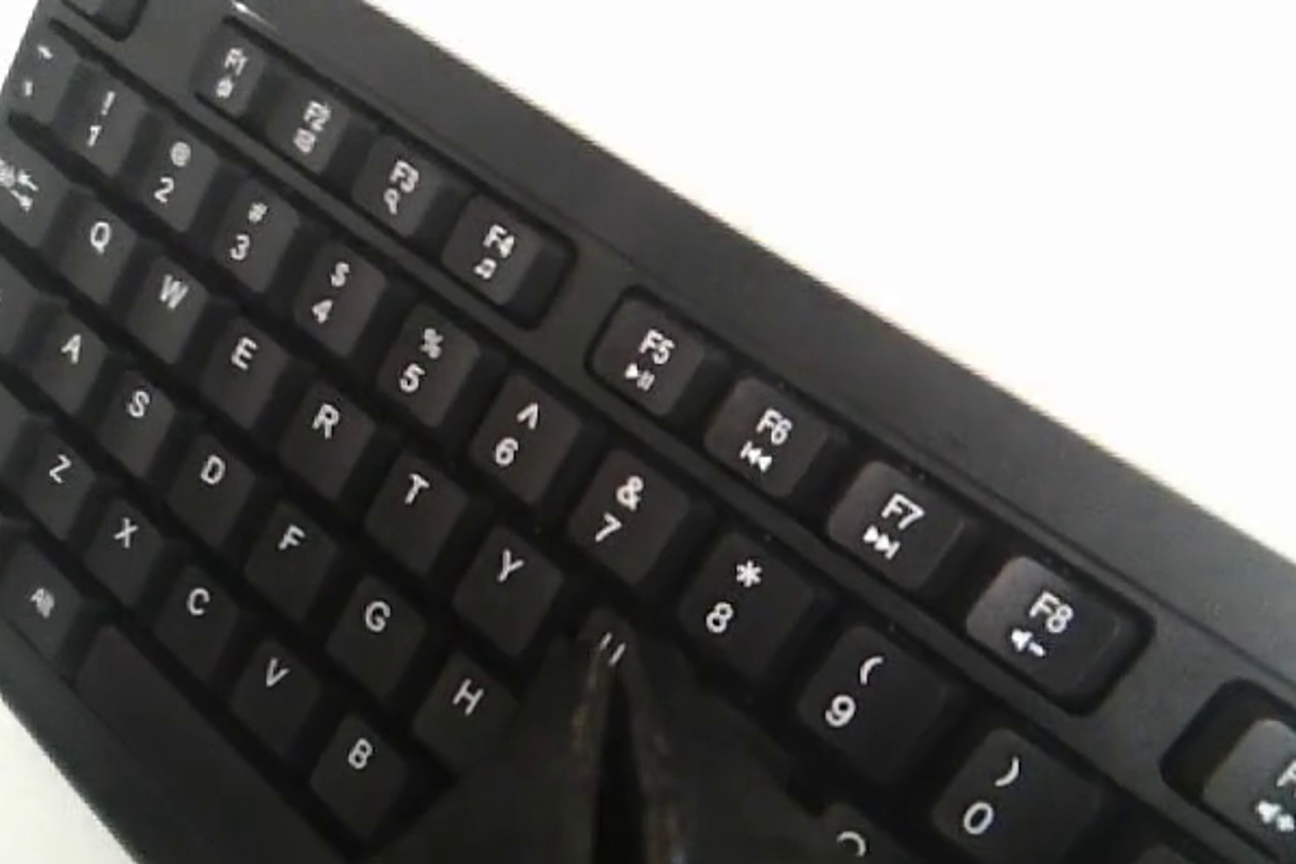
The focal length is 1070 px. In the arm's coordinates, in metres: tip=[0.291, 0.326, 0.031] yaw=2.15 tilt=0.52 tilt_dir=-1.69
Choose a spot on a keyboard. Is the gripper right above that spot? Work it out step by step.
Keyboard: pixel (334, 390)
Where the gripper would land: (678, 730)
Gap right in the picture ≈ -0.058 m
Gap up in the picture ≈ 0.045 m
Picture right, in the arm's axes = (cos(yaw), sin(yaw)) = (cos(2.15), sin(2.15)) = (-0.547, 0.837)
Picture up, in the arm's axes = (-sin(yaw), cos(yaw)) = (-0.837, -0.547)
Move = gap right × picture right + gap up × picture up = -0.058 × (-0.547, 0.837) + 0.045 × (-0.837, -0.547) = (-0.006, -0.073) m
Target = tip + move = (0.291, 0.326) + (-0.006, -0.073) = (0.285, 0.253) m
Distance to move = √((-0.006)² + (-0.073)²) = 0.073 m
Lined up (within 0.02 m)? 0.073 ≥ 0.02, so no
